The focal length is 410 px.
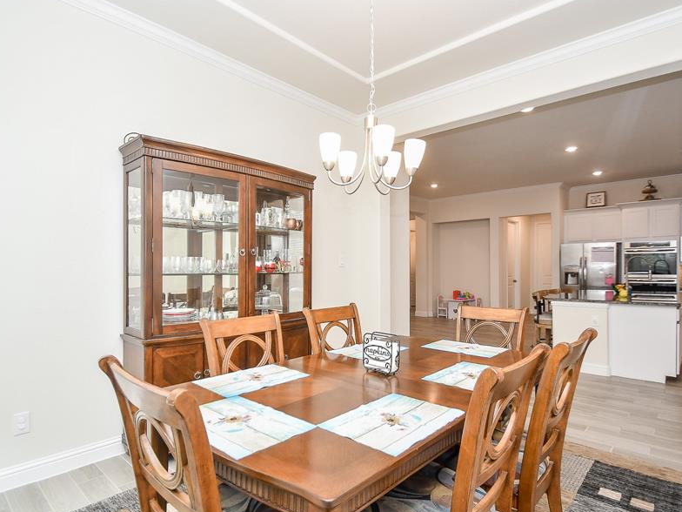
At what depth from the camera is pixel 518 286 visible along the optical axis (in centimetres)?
877

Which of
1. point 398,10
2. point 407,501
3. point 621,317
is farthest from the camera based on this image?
point 621,317

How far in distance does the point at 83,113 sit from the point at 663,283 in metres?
8.00

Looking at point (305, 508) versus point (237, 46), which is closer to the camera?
point (305, 508)

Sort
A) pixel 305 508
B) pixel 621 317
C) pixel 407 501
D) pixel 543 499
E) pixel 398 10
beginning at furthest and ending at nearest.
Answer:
pixel 621 317, pixel 398 10, pixel 543 499, pixel 407 501, pixel 305 508

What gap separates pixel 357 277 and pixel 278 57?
215 centimetres

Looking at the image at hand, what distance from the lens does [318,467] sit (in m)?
0.94

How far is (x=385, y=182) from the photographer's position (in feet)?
6.71

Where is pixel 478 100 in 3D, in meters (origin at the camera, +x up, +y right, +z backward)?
(1.29, 1.14, -3.42)

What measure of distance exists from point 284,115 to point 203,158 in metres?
1.26

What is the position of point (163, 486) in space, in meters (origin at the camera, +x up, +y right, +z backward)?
(-0.58, -0.45, -1.02)

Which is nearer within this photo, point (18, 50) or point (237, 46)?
point (18, 50)

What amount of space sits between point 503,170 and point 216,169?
529 centimetres

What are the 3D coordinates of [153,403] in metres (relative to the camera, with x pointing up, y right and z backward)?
(-0.31, -0.39, -0.84)

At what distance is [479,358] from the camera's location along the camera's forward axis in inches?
79.2

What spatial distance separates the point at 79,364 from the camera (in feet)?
7.82

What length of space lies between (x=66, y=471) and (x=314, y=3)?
3086 mm

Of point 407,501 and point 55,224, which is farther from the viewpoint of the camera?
point 55,224

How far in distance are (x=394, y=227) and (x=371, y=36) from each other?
223 centimetres

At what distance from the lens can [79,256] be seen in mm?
2384

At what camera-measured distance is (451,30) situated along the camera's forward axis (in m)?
2.78

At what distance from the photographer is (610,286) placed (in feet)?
22.6

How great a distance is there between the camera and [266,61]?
3155 mm
